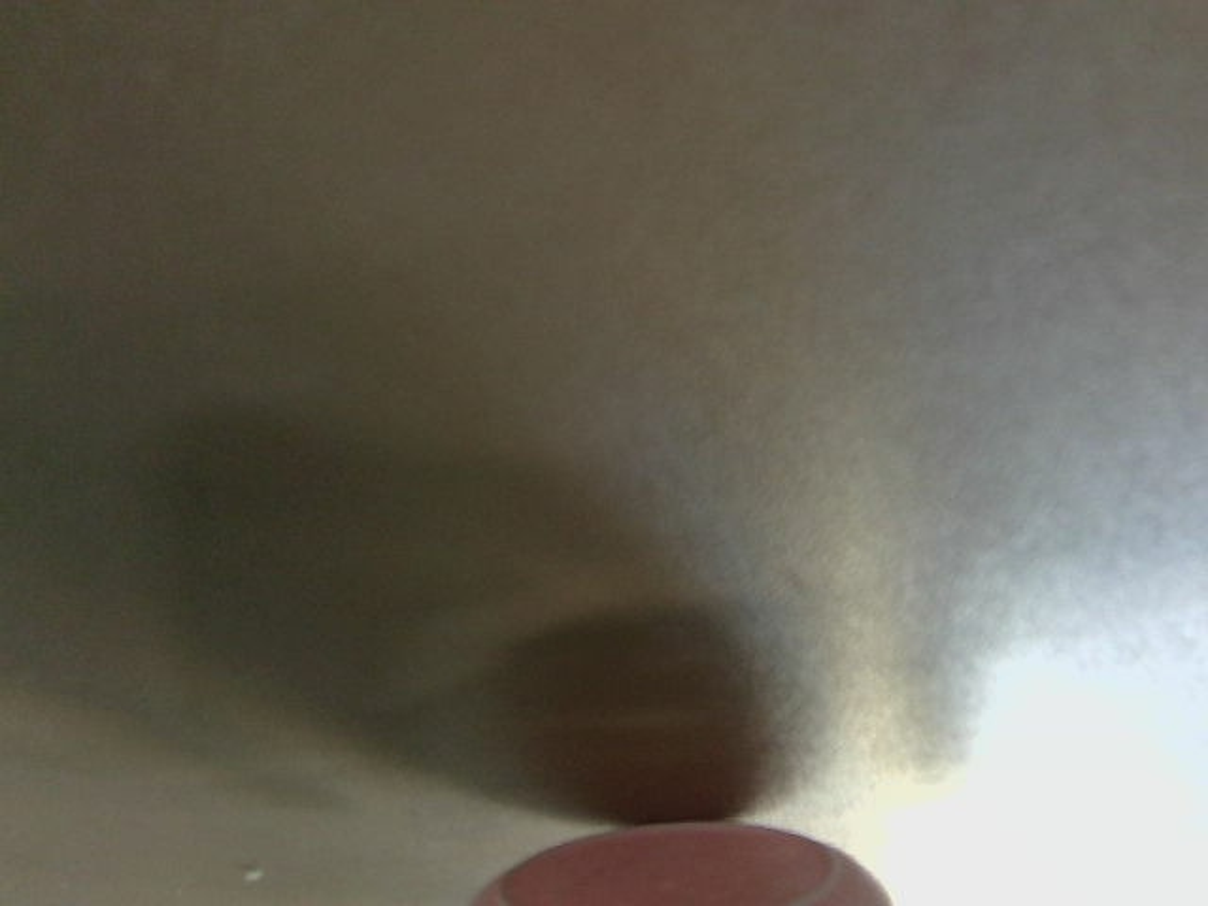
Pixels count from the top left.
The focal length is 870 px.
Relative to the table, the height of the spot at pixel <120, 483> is 0 inches.
